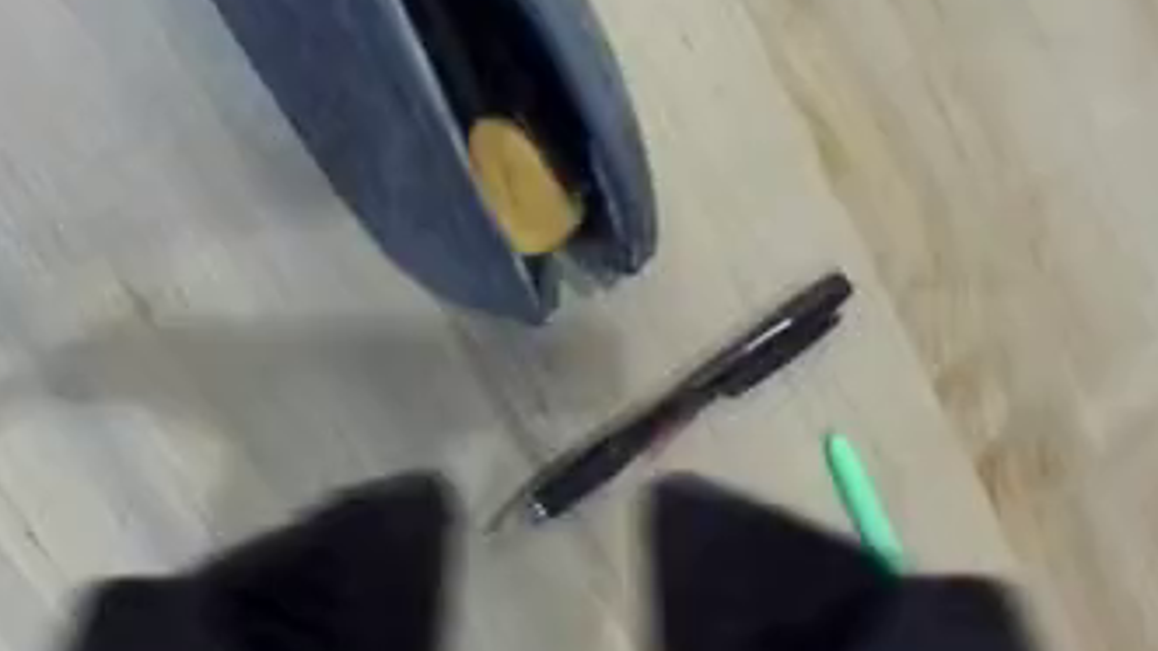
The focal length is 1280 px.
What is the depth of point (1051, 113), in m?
0.45
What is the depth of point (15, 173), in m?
0.36
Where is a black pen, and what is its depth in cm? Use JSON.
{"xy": [753, 358], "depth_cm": 42.1}
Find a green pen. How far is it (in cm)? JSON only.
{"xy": [855, 488], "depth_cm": 43.9}
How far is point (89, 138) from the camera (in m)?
0.37
